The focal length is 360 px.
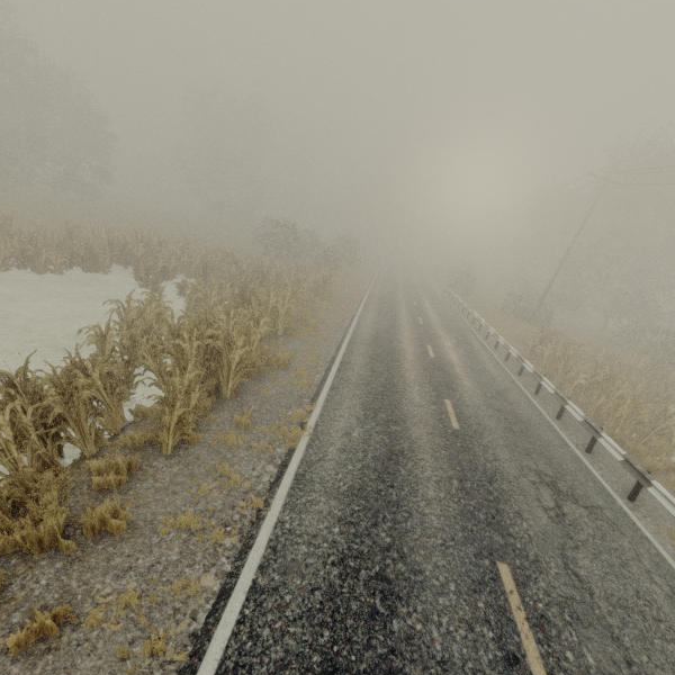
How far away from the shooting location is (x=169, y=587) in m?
4.36

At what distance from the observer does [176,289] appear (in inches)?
746

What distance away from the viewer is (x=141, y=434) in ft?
21.9

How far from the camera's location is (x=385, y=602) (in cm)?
453

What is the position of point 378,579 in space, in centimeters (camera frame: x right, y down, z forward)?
(56, 330, 481)

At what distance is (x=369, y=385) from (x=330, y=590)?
671 cm

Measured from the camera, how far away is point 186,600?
428 cm

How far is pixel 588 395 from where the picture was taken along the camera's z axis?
47.9 ft

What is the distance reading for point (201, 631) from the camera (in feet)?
13.0

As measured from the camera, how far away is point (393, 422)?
9007 millimetres

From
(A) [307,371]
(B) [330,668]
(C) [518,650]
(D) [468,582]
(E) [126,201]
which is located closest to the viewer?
(B) [330,668]

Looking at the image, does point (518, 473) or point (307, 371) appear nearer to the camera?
point (518, 473)

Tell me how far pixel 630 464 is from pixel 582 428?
12.6 feet

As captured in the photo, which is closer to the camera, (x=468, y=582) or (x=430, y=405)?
(x=468, y=582)

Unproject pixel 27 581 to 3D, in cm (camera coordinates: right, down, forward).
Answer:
(-357, 281, 413)

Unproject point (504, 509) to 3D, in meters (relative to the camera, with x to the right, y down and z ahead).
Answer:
(3.17, 3.26, 6.72)

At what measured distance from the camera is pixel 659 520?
26.2ft

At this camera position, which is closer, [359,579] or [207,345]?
[359,579]

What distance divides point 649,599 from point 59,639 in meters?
8.06

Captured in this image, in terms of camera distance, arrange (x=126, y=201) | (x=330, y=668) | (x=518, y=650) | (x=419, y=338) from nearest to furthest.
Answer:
(x=330, y=668)
(x=518, y=650)
(x=419, y=338)
(x=126, y=201)

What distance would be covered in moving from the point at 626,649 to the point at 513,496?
2727mm
